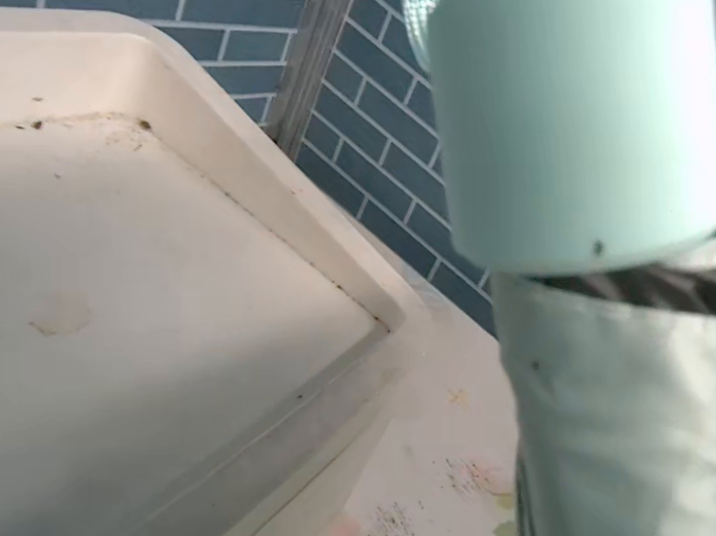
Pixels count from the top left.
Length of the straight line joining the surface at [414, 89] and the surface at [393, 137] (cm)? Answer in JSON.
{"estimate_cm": 6.1}
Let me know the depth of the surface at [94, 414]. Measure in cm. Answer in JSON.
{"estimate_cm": 22.4}
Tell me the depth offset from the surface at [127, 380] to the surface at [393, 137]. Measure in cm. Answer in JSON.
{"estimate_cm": 57.1}
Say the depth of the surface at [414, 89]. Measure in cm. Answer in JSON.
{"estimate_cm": 77.8}
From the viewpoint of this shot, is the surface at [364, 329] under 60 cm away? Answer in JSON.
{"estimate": true}
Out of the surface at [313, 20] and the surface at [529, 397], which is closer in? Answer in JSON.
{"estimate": "surface at [529, 397]"}
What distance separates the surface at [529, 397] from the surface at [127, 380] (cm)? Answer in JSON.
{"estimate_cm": 18.3}
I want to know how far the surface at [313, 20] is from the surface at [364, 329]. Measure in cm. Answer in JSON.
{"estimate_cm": 60.2}
